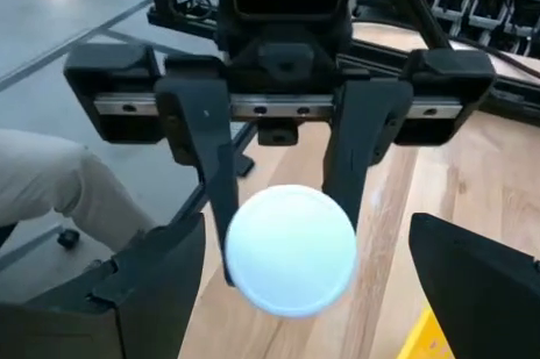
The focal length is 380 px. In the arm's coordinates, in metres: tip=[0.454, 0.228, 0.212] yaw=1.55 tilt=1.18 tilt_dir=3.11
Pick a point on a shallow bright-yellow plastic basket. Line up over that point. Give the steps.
Shallow bright-yellow plastic basket: at (426, 354)
Going straight down, the gripper lands at: (305, 226)
Offset right in the picture ~ 0.101 m
Offset up in the picture ~ 0.031 m (as if seen from straight overhead; perspective puts the point's pixel below the landing spot)
Picture right, in the arm's axes = (cos(yaw), sin(yaw)) = (cos(1.55), sin(1.55)) = (0.021, 1.000)
Picture up, in the arm's axes = (-sin(yaw), cos(yaw)) = (-1.000, 0.021)
Move = offset right * picture right + offset up * picture up = 0.101 * (0.021, 1.000) + 0.031 * (-1.000, 0.021) = (-0.029, 0.102) m
New position = tip + move = (0.454, 0.228) + (-0.029, 0.102) = (0.425, 0.330) m
Length of the move = sqrt((-0.029)**2 + 0.102**2) = 0.106 m
Lined up before the move (within 0.02 m)? 0.106 >= 0.02, so no
